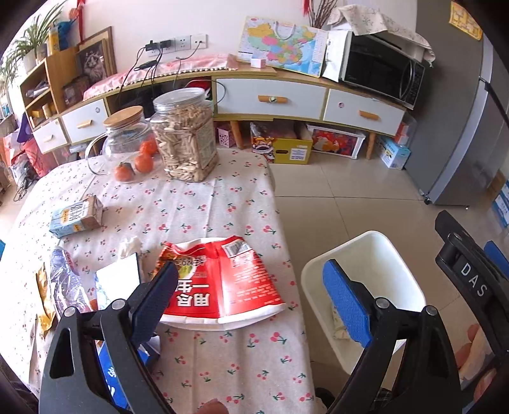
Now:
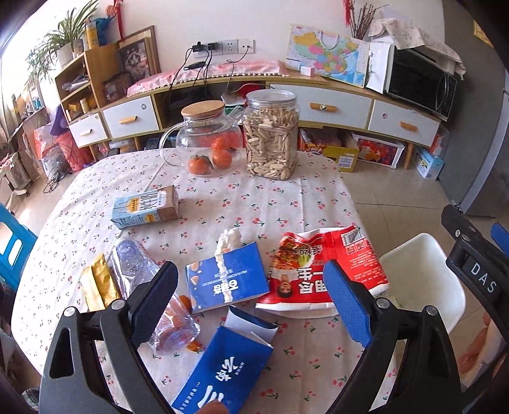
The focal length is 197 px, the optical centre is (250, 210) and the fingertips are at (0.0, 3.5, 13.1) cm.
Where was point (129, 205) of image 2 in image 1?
[62, 216]
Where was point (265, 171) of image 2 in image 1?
[180, 174]
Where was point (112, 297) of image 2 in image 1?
[48, 300]
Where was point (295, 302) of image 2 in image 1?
[172, 314]
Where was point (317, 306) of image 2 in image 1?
[194, 321]
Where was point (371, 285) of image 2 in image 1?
[255, 306]
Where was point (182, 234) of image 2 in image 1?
[102, 242]
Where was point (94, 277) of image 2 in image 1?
[37, 283]
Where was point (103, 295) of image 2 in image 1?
[43, 298]
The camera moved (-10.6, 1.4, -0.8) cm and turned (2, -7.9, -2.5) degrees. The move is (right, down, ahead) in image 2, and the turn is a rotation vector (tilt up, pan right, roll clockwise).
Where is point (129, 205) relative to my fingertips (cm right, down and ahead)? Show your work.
Same point in image 1: (62, 216)
Lens distortion: too large to triangulate
Estimated depth ≈ 28.6 cm
Right of the camera ≈ -20.5 cm
Down from the camera ≈ -0.8 cm
From the fingertips = (right, down, depth) − fingertips = (-20.5, -0.8, 28.6) − (0.0, 3.5, 13.1) = (-20.5, -4.3, 15.5) cm
Between the fingers? no
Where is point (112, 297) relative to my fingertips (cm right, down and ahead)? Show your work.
Same point in image 1: (48, 300)
Lens distortion: too large to triangulate
Estimated depth ≈ 18.7 cm
Right of the camera ≈ -17.8 cm
Down from the camera ≈ 11.2 cm
From the fingertips = (right, down, depth) − fingertips = (-17.8, 11.2, 18.7) − (0.0, 3.5, 13.1) = (-17.8, 7.7, 5.6) cm
Between the fingers? no
